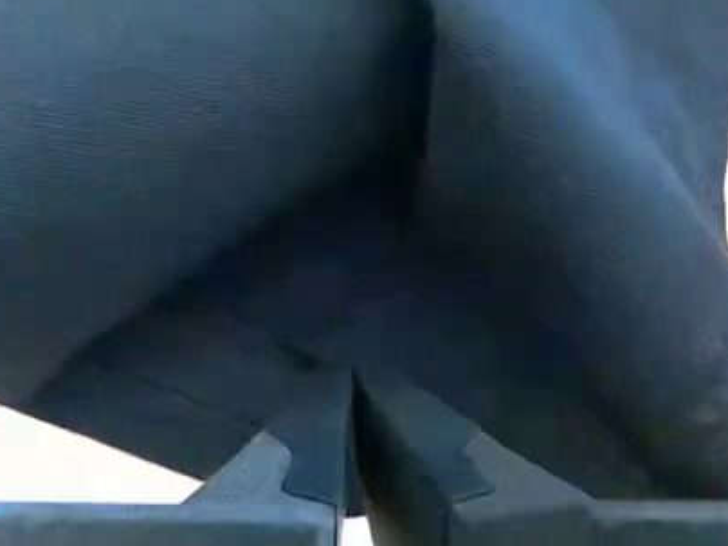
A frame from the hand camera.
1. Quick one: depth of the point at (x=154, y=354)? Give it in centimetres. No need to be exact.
12
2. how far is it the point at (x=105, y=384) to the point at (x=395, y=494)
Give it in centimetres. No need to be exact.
7
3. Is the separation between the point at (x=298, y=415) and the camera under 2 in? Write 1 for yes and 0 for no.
0
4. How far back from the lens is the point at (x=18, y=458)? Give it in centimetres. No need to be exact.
11
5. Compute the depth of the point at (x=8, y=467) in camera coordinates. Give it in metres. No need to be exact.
0.11
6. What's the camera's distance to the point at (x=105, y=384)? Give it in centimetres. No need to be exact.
11
